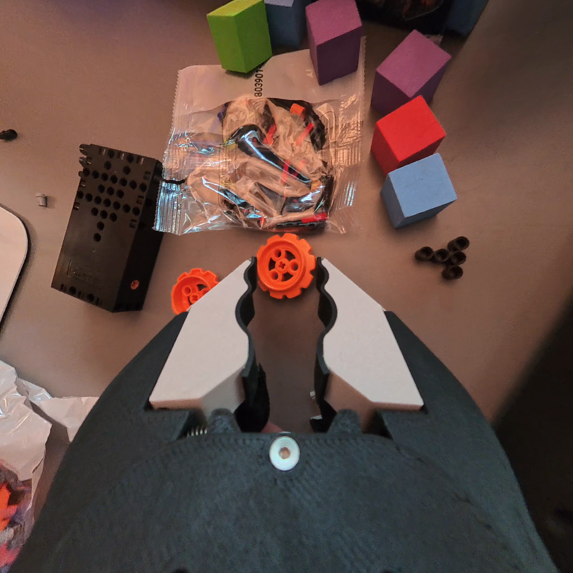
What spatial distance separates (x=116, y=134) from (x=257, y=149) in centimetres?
12.5

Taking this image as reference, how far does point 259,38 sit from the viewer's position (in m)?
0.145

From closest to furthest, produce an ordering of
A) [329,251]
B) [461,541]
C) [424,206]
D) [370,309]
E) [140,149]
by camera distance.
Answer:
[461,541]
[370,309]
[424,206]
[329,251]
[140,149]

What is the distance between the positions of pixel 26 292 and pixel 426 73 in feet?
1.070

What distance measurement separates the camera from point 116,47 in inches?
7.52

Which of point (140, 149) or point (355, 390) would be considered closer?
point (355, 390)

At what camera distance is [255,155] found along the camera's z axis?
154 mm

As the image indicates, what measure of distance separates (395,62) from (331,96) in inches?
1.59

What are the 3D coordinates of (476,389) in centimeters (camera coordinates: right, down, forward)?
(10.5, 5.7, 13.3)

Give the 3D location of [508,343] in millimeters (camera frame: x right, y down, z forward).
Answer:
(121, 31, 131)

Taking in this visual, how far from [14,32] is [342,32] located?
0.991ft

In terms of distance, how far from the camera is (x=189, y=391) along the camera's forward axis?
0.064 m

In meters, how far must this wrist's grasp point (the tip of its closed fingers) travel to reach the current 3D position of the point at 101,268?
0.124

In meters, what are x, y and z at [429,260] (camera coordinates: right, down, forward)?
(0.083, -0.015, 0.140)

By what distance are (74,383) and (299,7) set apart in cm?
30.8

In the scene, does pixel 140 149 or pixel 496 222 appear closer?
pixel 496 222

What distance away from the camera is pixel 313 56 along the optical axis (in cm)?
14.5

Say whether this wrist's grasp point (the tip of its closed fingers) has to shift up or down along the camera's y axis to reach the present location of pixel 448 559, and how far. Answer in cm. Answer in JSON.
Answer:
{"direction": "down", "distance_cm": 5.8}

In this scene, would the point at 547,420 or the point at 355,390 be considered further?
the point at 547,420

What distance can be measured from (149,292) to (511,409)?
0.767ft

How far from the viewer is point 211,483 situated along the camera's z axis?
0.148 feet

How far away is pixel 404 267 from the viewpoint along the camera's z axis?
143mm

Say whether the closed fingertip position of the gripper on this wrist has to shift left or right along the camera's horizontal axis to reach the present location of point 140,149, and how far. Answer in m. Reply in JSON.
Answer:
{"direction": "left", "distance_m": 0.113}

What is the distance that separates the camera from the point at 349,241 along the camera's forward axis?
0.150 m

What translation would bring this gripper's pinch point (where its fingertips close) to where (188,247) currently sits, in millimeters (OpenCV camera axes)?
(-71, -13, 23)

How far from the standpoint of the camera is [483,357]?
0.133 m

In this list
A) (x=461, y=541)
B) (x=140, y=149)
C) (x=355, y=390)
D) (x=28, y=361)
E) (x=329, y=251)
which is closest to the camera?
(x=461, y=541)
